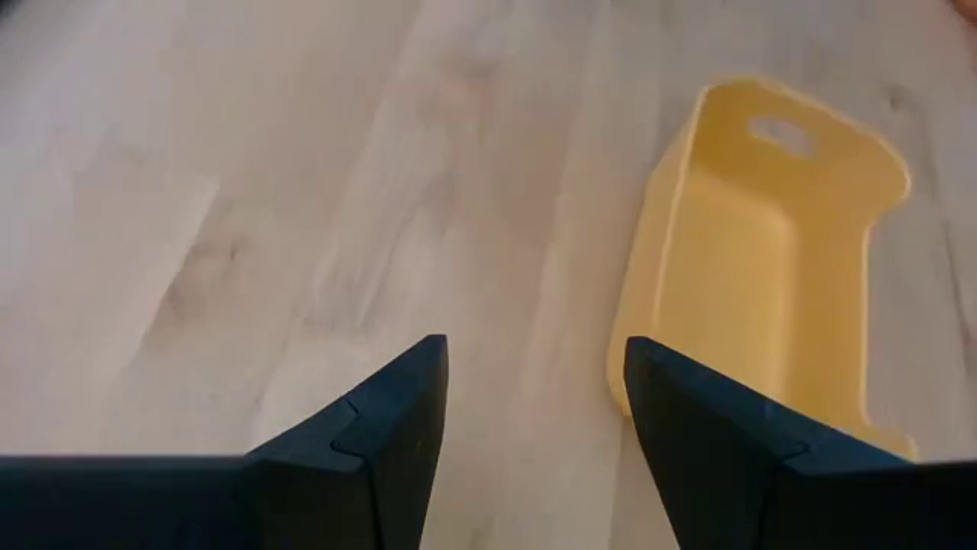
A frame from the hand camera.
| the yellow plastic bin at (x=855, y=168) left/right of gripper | right |
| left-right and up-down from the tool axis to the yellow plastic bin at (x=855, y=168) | right by 15 cm, up by 3 cm |
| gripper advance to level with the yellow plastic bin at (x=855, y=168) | 13 cm |
